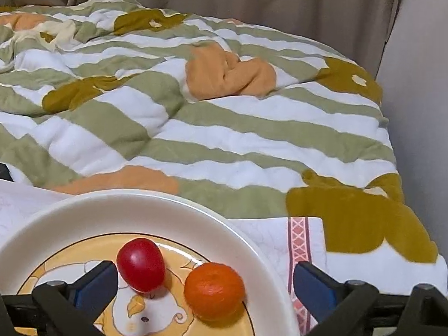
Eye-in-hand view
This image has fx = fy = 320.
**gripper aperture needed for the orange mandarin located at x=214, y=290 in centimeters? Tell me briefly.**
Just about 3.5cm.

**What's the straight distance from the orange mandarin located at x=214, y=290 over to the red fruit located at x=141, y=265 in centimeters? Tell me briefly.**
About 4.8cm, straight-line.

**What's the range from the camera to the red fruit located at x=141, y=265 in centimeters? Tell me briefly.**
Looks like 19.1cm.

